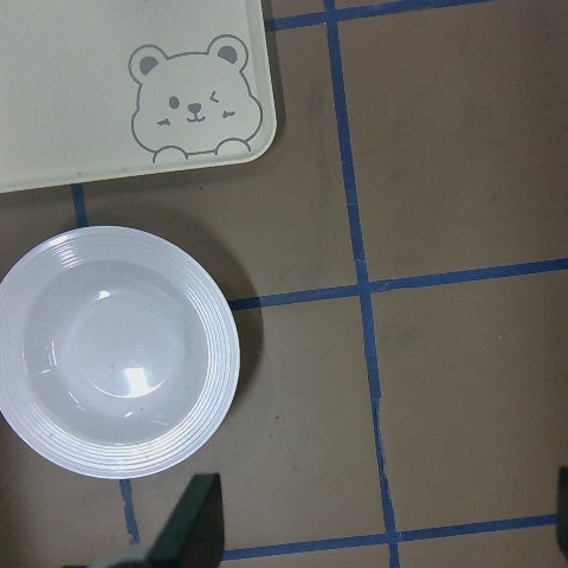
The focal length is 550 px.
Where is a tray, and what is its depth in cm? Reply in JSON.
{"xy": [59, 95], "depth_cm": 48.0}
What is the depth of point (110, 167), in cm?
48.7
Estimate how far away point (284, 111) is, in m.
0.482
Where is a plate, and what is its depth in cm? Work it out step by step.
Location: (111, 350)
Edge pixels: (70, 231), (151, 473)
Size in the image = √((151 − 70)² + (473 − 231)²) = 255 px
Actual size ≈ 22.0 cm
Depth = focal length × actual size / size in the image = 550 × 22.0 / 255 = 47.5 cm
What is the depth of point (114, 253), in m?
0.465
